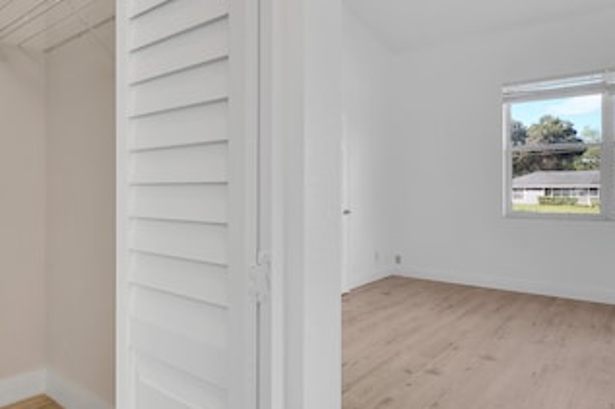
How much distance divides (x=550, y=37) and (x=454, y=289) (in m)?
2.64

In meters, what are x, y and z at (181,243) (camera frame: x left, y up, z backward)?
(0.29, -0.08, -0.91)

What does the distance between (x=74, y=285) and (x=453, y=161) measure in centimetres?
434

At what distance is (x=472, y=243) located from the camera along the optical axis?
5151 millimetres

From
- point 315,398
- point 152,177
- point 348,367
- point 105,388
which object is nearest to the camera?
point 152,177

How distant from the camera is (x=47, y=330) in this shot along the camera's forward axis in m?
2.00

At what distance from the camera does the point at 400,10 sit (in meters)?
4.58

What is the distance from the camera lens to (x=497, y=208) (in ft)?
16.6

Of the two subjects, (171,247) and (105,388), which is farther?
(105,388)

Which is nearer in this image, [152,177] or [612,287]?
[152,177]

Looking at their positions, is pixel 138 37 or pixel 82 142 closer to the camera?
pixel 138 37

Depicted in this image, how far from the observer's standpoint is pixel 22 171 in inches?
75.0

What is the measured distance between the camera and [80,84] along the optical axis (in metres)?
1.82

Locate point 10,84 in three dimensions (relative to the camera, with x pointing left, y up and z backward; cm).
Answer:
(148, 60, -184)

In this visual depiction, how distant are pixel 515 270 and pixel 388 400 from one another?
10.1 ft

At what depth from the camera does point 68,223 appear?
74.5 inches

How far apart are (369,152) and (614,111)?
215cm

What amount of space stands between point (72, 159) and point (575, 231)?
459 centimetres

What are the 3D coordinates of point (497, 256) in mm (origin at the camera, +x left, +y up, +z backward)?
(-1844, -537, -5039)

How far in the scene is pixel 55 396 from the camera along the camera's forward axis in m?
1.93

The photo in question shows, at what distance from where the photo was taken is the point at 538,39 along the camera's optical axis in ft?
15.8

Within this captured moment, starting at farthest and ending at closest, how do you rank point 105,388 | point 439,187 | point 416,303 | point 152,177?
point 439,187 → point 416,303 → point 105,388 → point 152,177

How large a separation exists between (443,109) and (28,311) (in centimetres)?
463
